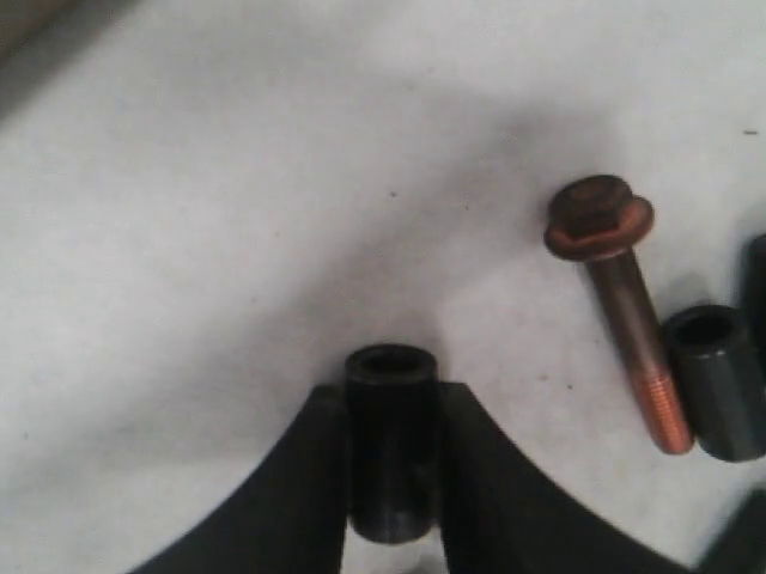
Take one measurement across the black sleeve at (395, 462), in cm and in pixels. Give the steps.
Actual size ≈ 3.7 cm
Opposite edges: (390, 343), (399, 543)
Size in the image = √((399 - 390)² + (543 - 343)²) = 200 px
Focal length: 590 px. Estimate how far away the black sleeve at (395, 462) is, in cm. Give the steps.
Distance from the camera = focal length × actual size / size in the image = 590 × 3.7 / 200 = 10.9 cm
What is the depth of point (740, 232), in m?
0.150
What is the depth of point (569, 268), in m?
0.138
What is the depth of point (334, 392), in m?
0.110
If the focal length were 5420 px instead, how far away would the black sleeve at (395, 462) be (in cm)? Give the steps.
Distance from the camera = focal length × actual size / size in the image = 5420 × 3.7 / 200 = 100.3 cm
